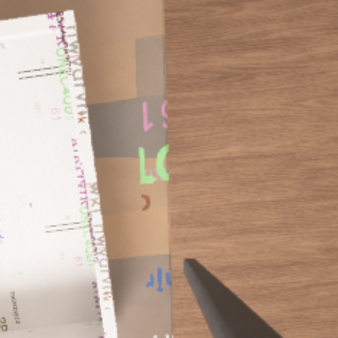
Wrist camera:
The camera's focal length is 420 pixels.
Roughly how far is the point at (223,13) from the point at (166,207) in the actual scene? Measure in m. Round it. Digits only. 0.88
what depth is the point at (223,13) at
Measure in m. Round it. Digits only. 1.06
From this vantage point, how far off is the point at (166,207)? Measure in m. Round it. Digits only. 0.29
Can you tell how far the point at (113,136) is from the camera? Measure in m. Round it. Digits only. 0.27
